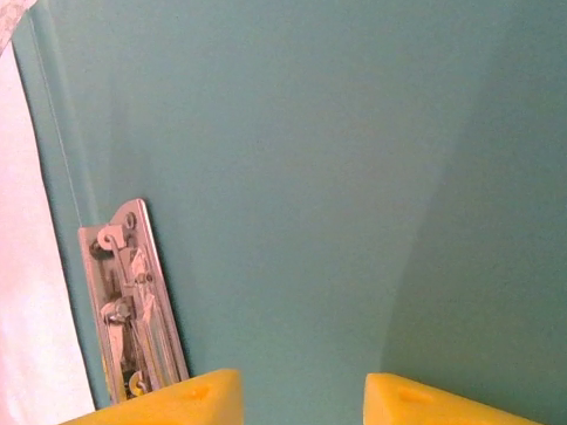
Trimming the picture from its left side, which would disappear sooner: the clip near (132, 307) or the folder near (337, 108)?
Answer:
The clip
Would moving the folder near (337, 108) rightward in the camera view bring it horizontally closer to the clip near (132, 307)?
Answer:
No
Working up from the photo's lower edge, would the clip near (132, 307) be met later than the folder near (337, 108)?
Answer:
No
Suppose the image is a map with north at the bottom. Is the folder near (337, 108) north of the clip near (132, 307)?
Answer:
No
